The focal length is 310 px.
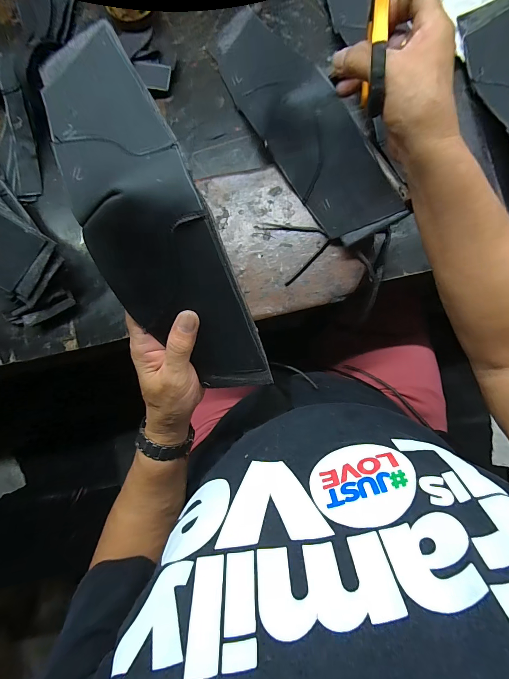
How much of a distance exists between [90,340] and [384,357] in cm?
40.2

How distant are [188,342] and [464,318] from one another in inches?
9.69

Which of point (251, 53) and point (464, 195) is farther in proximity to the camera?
point (251, 53)

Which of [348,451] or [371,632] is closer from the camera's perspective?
[371,632]

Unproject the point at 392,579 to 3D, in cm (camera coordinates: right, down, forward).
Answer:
(7.2, 12.5, 16.2)

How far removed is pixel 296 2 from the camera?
1.291 feet

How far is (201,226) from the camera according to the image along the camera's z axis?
211mm

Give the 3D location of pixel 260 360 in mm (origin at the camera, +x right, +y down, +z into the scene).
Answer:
(5, 18, 266)

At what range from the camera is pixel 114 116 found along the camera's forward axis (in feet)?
0.75

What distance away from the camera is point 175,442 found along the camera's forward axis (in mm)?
293

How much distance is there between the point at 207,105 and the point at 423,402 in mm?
481

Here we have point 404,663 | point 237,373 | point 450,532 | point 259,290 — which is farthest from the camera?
point 259,290

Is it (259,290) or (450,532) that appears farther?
(259,290)

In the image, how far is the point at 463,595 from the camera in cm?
14.7

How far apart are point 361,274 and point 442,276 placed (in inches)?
3.14

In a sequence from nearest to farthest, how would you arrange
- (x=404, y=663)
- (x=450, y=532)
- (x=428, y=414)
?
1. (x=404, y=663)
2. (x=450, y=532)
3. (x=428, y=414)

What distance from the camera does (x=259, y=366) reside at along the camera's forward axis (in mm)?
270

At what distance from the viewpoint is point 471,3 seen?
14.65 inches

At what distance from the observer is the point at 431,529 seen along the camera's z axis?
176 mm

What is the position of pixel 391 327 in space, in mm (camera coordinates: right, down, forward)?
(248, -21, 564)

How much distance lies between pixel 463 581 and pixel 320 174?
1.150 ft

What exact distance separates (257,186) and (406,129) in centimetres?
16.3

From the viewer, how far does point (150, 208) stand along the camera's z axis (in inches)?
7.80
